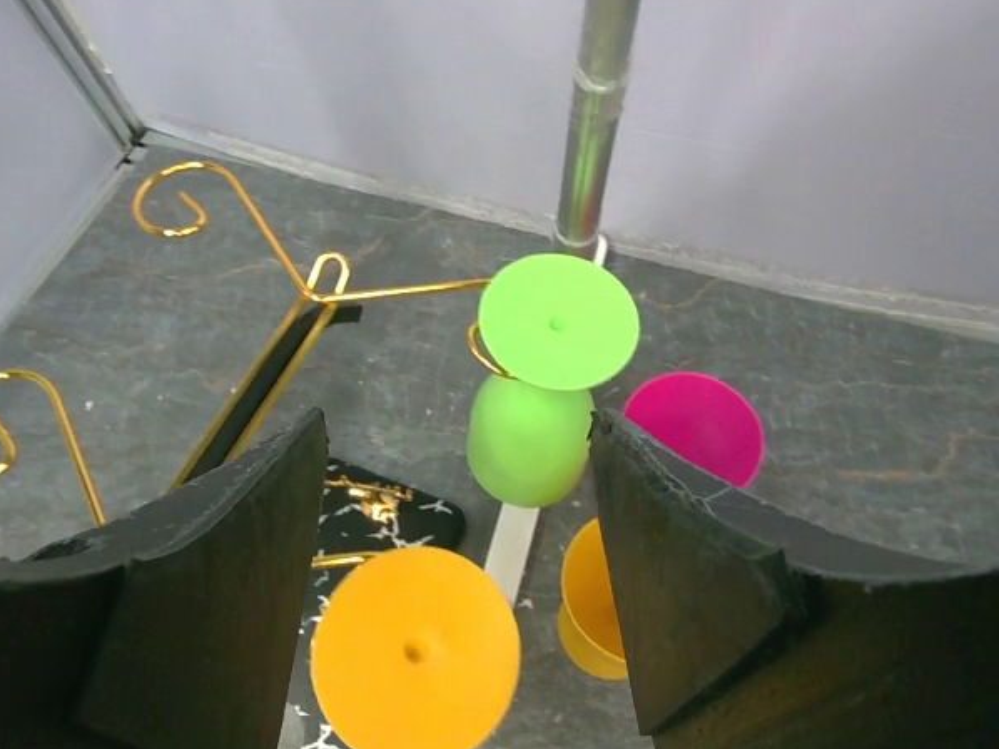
What is the fingertip distance to the pink bowl near <692, 412>?
[A] 475 mm
[B] 317 mm
[C] 212 mm
[D] 711 mm
Answer: B
